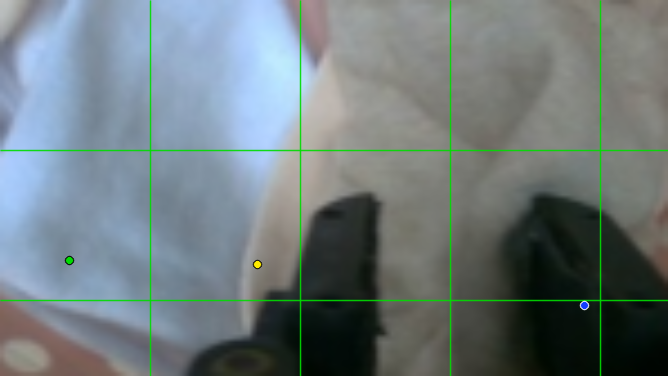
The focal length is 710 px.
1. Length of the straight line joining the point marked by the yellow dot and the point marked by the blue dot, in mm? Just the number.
86
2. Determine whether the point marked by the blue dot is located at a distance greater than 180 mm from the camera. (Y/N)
N
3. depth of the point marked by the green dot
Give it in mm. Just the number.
131
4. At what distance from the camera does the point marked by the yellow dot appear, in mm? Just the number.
150
